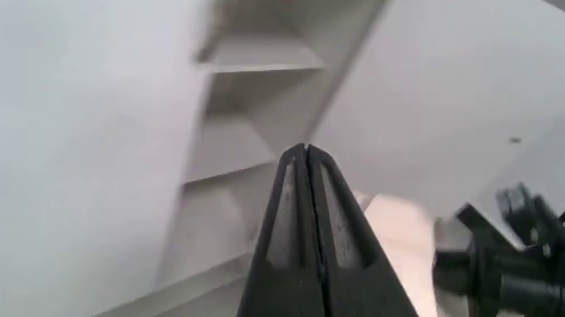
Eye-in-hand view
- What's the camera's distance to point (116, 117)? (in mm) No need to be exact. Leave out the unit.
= 374
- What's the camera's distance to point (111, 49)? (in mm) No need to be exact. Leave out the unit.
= 331
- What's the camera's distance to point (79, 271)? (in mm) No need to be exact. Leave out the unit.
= 469
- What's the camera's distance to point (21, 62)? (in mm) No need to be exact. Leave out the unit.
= 285
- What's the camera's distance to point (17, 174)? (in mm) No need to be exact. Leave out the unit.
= 333
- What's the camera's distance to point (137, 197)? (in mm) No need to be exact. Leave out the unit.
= 464
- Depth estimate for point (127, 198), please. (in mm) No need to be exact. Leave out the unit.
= 453
